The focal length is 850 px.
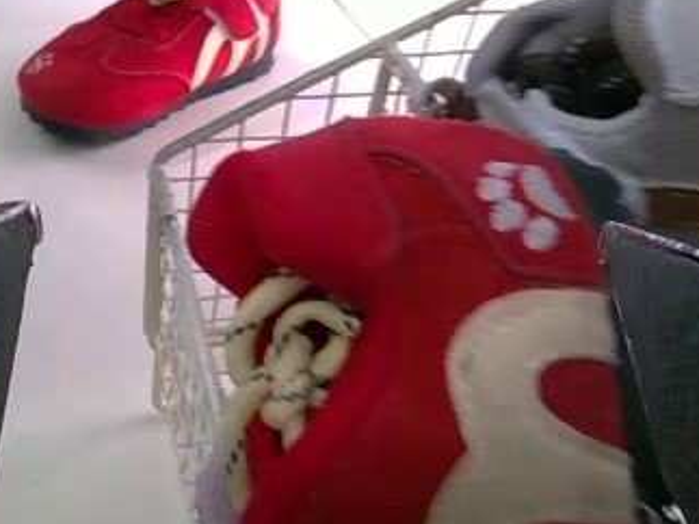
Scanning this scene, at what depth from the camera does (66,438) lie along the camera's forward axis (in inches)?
11.11

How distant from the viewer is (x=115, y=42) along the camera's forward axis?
40.0 centimetres

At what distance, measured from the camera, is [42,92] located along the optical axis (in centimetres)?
38.1

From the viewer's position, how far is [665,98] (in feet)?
0.442

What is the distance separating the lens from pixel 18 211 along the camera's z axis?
9.4 cm

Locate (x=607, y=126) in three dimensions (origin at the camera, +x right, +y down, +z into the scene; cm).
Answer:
(4.2, -2.3, 14.5)

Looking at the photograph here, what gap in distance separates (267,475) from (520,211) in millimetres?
53

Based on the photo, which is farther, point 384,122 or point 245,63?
point 245,63

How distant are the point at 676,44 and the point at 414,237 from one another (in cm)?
5.0

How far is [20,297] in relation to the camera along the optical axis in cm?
9.5

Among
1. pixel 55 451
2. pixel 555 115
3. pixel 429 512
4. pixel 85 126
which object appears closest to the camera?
pixel 429 512

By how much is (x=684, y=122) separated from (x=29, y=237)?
0.101 metres

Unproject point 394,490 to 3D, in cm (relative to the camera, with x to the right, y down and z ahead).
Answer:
(0.5, 2.9, 11.2)

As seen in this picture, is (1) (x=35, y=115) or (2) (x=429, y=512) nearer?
(2) (x=429, y=512)

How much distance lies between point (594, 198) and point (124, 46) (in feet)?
1.022

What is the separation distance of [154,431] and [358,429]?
0.633ft

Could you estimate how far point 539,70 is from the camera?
0.161 metres

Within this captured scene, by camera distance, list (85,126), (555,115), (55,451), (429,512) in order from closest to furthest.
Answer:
(429,512)
(555,115)
(55,451)
(85,126)

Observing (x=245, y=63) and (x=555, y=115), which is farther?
(x=245, y=63)

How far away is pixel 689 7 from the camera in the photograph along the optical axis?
132mm

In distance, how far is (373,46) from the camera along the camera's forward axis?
0.222m

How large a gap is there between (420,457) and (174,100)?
0.338m

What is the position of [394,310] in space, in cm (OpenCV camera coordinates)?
(0.6, 0.7, 12.4)
